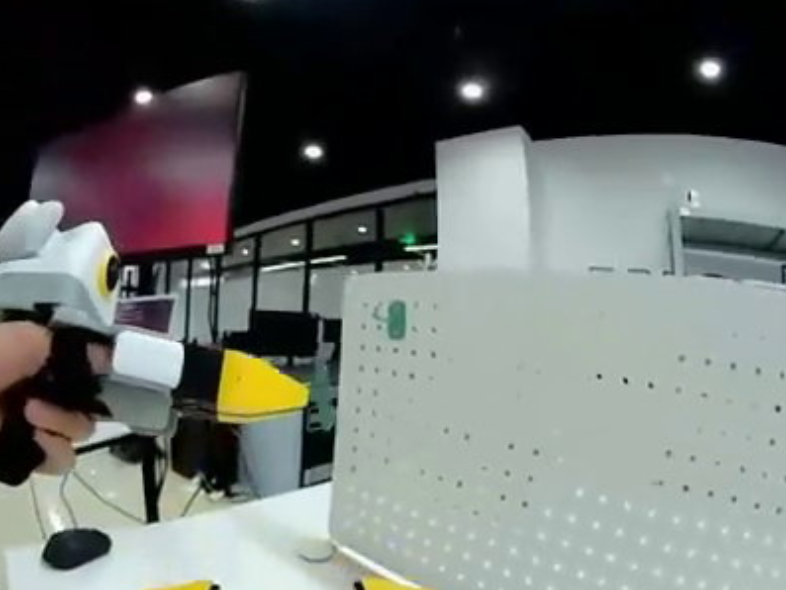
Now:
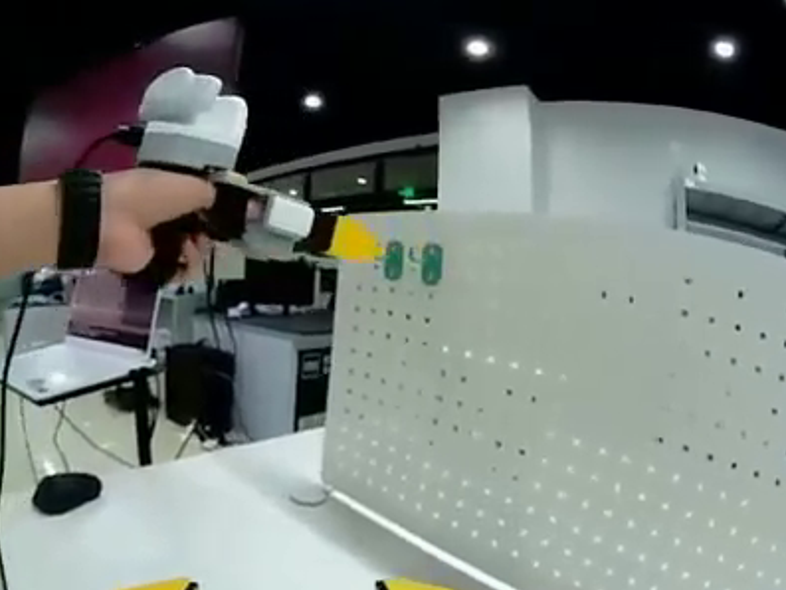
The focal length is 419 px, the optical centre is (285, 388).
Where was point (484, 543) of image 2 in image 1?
out of view
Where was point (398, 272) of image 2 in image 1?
[401, 331]
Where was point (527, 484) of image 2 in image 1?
[531, 534]
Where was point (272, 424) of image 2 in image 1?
[278, 478]
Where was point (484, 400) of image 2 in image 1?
[486, 456]
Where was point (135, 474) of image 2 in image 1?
[143, 530]
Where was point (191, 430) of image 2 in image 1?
[197, 484]
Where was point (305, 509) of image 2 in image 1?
[314, 566]
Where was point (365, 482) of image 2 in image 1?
[372, 538]
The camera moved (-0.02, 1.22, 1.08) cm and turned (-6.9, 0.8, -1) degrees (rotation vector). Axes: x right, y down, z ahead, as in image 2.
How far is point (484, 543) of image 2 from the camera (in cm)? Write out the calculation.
Match in image 1: out of view, so can't triangulate
Depth by eye ~ 38.3 cm
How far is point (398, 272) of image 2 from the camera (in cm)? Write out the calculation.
Match in image 1: (401, 331)
Lens distortion: small
Corrected for the turn = (401, 331) rotated by (6.9, -0.8, 1) degrees = (399, 281)
Shift in y = 281 - 272 = 9 px, too small to triangulate
Depth by eye ~ 43.6 cm
